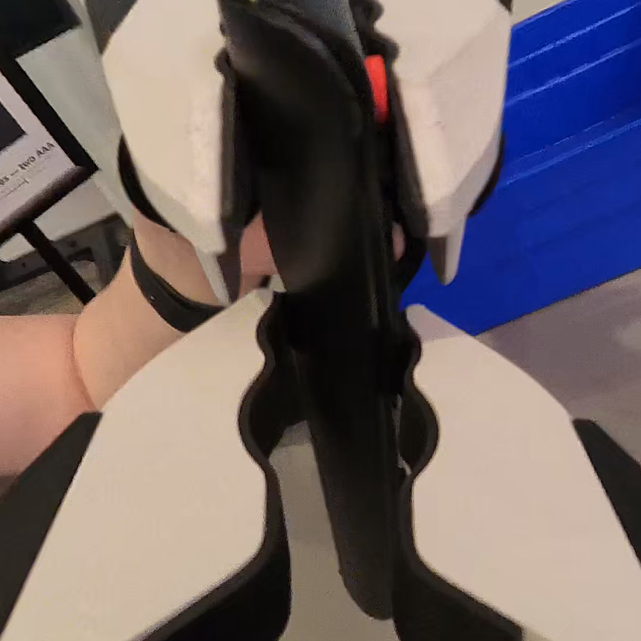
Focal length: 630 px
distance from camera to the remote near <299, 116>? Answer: 8.9 centimeters
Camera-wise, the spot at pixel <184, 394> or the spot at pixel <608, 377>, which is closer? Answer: the spot at pixel <184, 394>
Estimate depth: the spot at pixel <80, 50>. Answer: 249.9 centimeters
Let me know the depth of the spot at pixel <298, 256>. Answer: 10.6 centimeters
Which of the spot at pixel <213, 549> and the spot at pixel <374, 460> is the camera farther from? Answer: the spot at pixel <374, 460>
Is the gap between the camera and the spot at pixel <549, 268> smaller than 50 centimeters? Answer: yes
